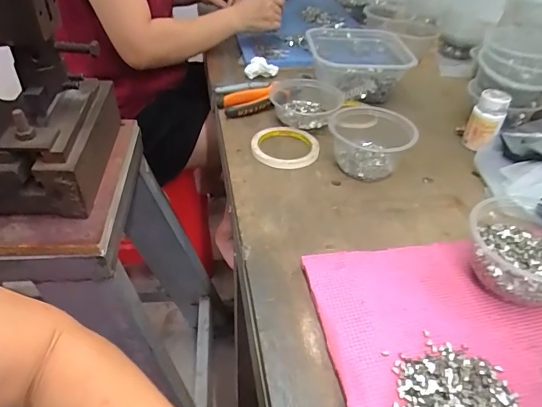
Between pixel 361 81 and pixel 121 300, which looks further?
pixel 361 81

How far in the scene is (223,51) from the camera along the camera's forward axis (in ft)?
2.627

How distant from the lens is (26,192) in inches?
20.11

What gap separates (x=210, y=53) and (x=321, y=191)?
0.429 metres

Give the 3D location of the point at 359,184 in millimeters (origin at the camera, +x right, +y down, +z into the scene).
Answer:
(117, -25, 560)

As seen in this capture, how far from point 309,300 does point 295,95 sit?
411mm

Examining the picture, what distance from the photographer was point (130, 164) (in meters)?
0.654

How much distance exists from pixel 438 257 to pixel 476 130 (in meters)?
0.258

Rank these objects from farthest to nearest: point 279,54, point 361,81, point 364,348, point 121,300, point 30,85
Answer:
point 279,54
point 361,81
point 121,300
point 30,85
point 364,348

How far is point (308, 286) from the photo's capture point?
1.383ft

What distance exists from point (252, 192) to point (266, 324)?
7.60 inches

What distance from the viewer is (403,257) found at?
0.451 meters

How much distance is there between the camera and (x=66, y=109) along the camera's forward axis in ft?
1.864

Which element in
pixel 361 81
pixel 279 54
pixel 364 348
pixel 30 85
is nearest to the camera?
pixel 364 348

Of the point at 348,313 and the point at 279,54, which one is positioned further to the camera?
the point at 279,54

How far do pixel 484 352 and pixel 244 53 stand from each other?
2.263ft

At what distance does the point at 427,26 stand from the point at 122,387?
3.324 feet

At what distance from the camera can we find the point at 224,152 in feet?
1.986

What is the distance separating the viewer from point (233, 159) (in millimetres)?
585

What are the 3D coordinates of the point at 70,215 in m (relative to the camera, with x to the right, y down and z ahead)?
(-0.253, 0.016, 0.533)

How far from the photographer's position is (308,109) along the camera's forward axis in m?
0.669

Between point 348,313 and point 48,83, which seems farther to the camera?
point 48,83

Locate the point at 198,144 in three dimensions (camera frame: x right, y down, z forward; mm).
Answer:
(-168, -136, 980)
